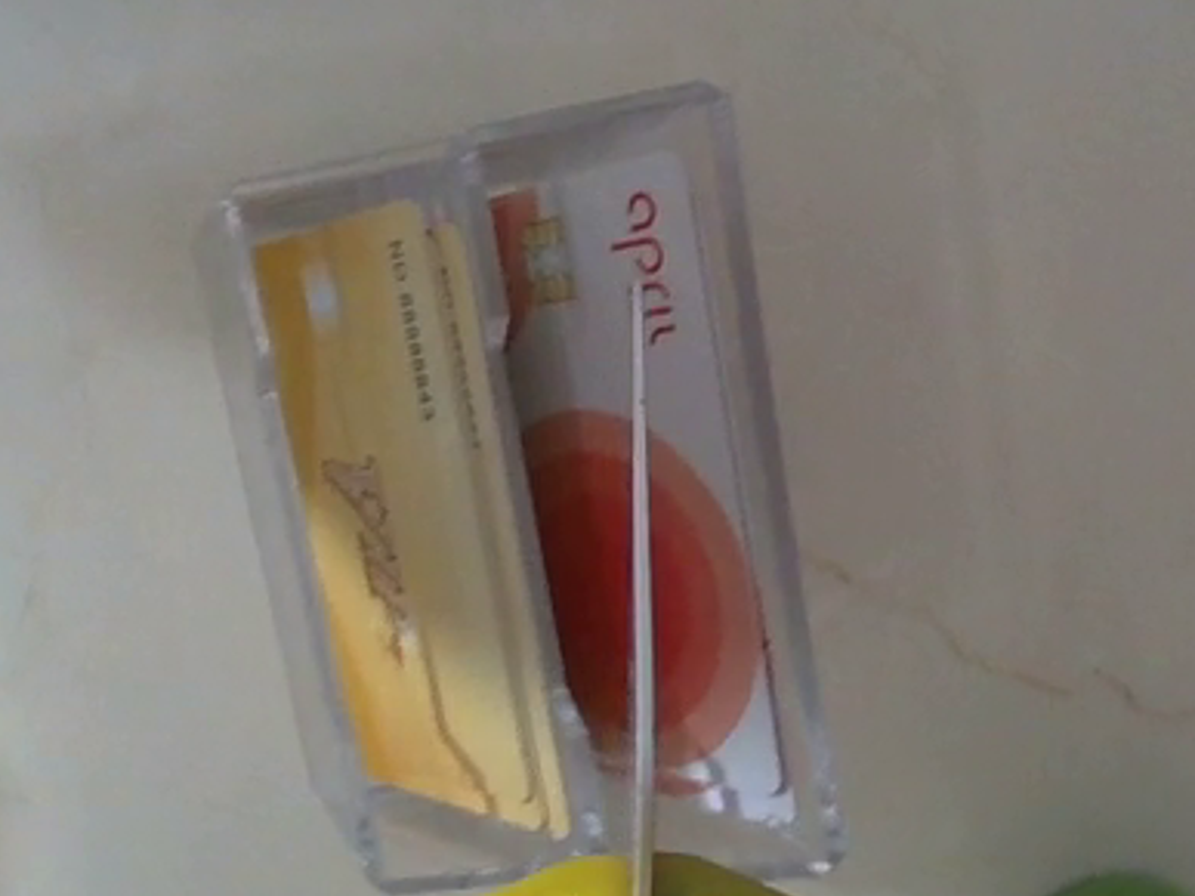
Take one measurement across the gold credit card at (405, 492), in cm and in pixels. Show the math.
Actual size ≈ 8.9 cm
Edges: (351, 216), (468, 811)
Size in the image = √((468 − 351)² + (811 − 216)²) = 606 px
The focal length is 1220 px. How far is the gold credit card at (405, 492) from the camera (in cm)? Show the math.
Depth = focal length × actual size / size in the image = 1220 × 8.9 / 606 = 17.9 cm
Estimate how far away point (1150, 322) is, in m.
0.214
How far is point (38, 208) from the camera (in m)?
0.203
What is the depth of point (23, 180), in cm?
20.2
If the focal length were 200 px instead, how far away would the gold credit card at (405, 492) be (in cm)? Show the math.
Depth = focal length × actual size / size in the image = 200 × 8.9 / 606 = 2.9 cm
